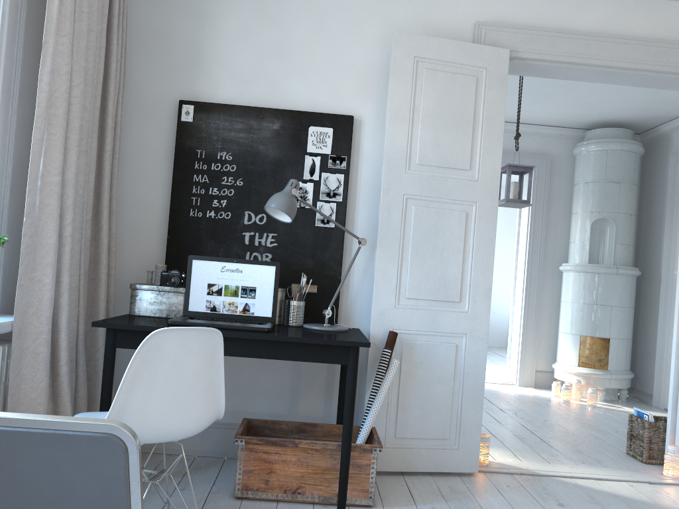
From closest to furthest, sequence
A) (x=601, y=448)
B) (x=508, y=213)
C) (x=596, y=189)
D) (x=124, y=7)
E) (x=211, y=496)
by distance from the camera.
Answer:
(x=211, y=496)
(x=124, y=7)
(x=601, y=448)
(x=596, y=189)
(x=508, y=213)

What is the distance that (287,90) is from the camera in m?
3.25

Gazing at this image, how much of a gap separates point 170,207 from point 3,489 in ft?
8.01

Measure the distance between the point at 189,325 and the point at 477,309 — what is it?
1.54m

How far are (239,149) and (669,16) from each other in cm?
256

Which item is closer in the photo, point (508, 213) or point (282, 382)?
point (282, 382)

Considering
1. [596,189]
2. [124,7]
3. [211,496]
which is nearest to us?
[211,496]

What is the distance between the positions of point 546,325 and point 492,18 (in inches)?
155

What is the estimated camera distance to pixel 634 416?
386 centimetres

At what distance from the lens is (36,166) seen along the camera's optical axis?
2.31 m

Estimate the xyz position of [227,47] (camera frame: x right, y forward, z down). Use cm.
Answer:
(-62, 325, -120)

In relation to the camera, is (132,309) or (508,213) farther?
(508,213)

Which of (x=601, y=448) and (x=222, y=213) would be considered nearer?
(x=222, y=213)

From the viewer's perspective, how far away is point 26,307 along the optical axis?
2.35m

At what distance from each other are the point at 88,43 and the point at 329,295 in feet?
5.50

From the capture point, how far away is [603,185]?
231 inches

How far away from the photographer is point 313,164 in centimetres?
320

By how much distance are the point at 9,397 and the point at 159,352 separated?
837 millimetres

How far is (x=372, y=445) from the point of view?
264 cm

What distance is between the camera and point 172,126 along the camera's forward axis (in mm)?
3225

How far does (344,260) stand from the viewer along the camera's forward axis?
10.7ft

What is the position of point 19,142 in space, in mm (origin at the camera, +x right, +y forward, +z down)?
(-1409, 2590, -543)

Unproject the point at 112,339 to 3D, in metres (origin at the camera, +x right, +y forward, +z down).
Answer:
(-0.95, 2.47, 0.31)
